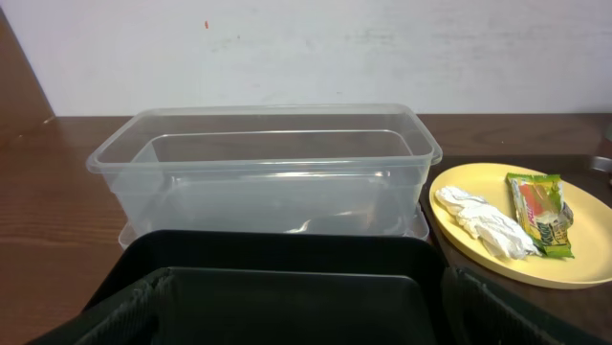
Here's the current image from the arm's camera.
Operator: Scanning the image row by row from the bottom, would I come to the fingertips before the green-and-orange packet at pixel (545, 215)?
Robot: Yes.
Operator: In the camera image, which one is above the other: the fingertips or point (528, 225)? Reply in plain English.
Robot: Point (528, 225) appears above the fingertips in the camera image.
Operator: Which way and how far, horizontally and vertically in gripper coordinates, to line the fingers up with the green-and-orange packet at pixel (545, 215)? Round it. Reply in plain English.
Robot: Move 26 centimetres right and 12 centimetres down.
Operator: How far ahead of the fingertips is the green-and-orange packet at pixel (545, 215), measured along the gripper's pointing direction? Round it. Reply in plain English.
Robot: Roughly 21 centimetres.
